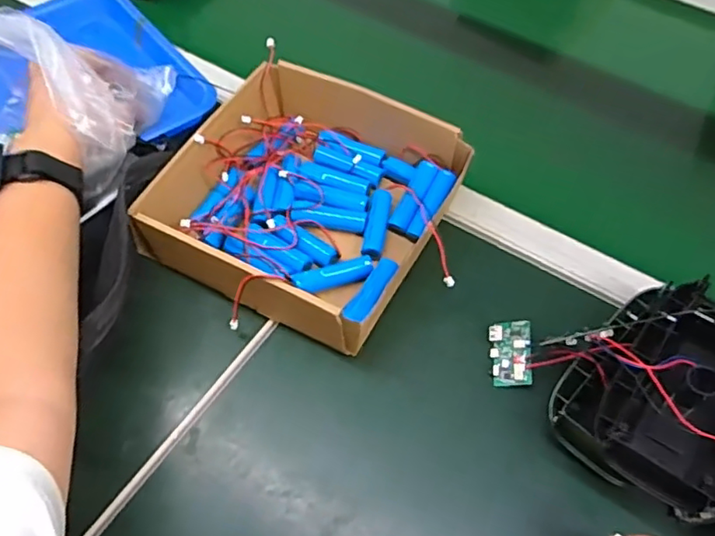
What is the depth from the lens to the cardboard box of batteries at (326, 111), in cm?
50.0
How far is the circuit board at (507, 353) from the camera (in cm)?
46.2
